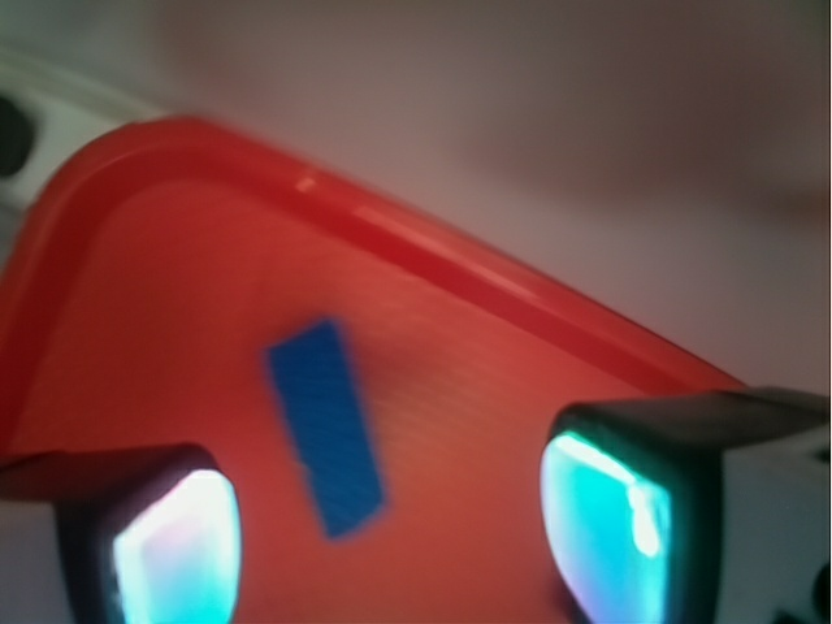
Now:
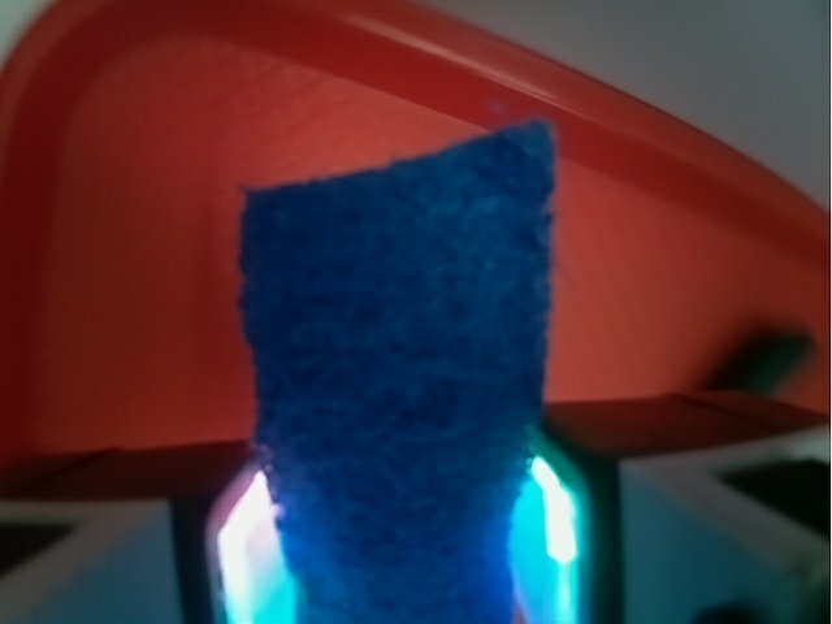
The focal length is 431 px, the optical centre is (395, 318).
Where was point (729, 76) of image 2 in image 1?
[628, 283]
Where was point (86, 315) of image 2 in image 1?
[84, 398]
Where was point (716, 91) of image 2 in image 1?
[613, 296]
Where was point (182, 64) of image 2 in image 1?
[193, 238]
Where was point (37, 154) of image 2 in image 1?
[79, 279]
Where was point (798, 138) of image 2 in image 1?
[701, 337]
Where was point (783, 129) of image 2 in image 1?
[683, 329]
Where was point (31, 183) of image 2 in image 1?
[70, 298]
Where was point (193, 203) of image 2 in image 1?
[179, 332]
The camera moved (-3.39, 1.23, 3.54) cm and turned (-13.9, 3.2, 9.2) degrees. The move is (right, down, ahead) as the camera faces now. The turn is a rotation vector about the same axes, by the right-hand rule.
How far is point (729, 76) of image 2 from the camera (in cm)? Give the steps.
Same point in image 1: (628, 283)
Lens distortion: too large to triangulate
Depth: about 13.1 cm
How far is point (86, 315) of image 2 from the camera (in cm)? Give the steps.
Same point in image 1: (84, 398)
Lens distortion: too large to triangulate
Depth: about 11.2 cm
